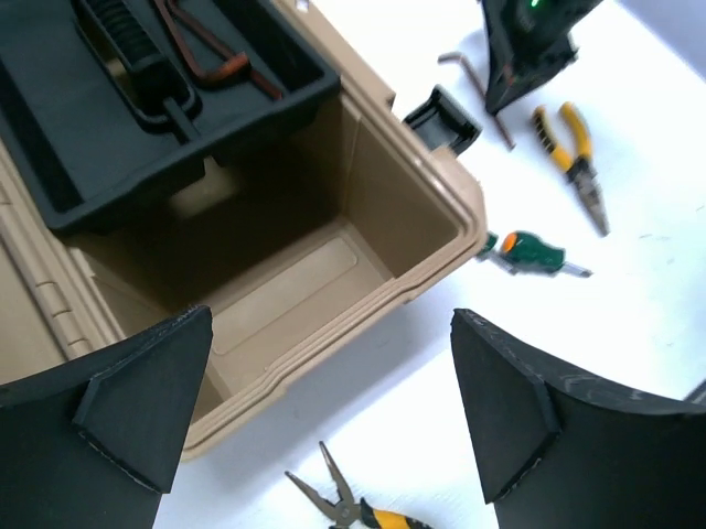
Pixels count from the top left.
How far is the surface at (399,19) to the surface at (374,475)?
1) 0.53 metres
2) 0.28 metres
1) 0.53 metres

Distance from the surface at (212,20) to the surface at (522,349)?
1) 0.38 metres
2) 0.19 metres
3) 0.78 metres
1) 0.38 metres

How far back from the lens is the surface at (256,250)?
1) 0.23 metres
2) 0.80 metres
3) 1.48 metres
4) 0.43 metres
4) 0.43 metres

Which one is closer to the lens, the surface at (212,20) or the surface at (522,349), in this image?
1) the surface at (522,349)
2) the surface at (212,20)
1) the surface at (522,349)

